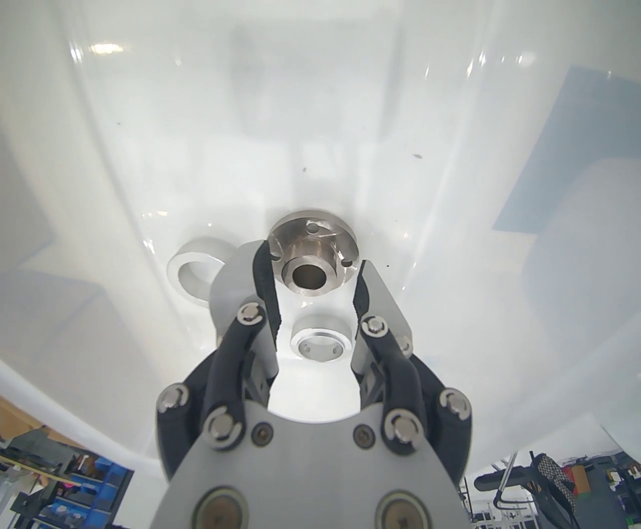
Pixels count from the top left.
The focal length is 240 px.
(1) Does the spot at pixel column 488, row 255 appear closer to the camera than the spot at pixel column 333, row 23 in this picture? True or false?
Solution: false
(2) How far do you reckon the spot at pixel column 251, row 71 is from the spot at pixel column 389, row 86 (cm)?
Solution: 5.8
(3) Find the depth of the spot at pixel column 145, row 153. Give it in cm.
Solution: 11.9
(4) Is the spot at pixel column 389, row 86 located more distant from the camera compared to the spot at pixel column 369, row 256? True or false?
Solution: false
